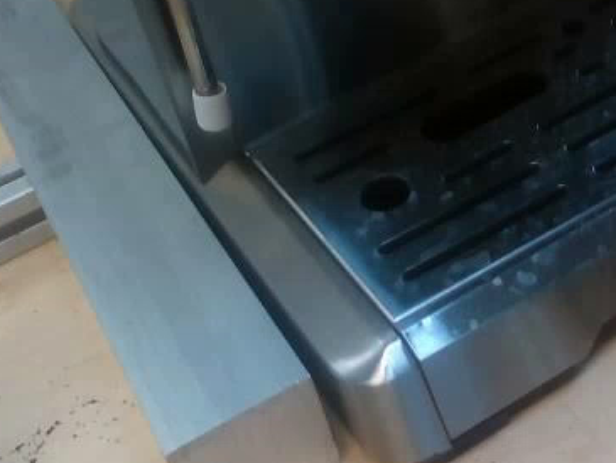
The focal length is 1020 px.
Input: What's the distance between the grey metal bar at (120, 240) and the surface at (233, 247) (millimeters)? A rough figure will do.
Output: 44 millimetres
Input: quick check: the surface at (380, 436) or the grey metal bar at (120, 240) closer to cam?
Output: The surface at (380, 436)
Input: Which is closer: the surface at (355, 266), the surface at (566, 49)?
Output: The surface at (355, 266)
